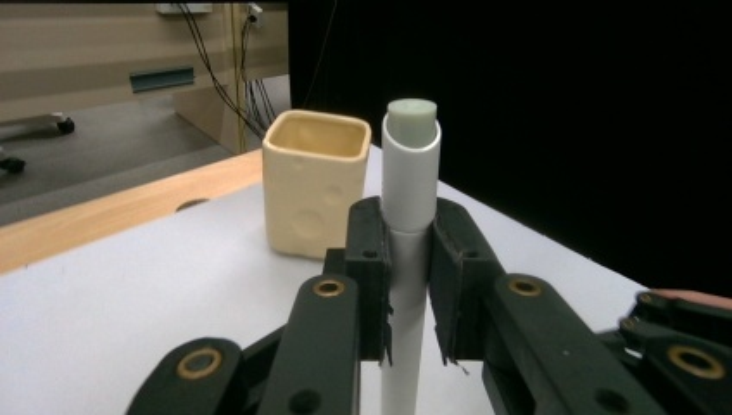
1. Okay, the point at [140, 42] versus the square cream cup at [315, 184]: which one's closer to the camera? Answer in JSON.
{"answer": "square cream cup at [315, 184]"}
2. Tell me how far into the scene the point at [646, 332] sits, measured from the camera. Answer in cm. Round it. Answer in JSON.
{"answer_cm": 21}
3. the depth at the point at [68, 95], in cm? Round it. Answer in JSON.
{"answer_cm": 112}
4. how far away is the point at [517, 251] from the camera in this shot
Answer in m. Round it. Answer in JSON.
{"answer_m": 0.39}
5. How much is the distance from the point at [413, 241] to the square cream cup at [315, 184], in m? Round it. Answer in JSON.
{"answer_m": 0.20}
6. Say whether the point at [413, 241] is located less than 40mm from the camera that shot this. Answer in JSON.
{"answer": false}
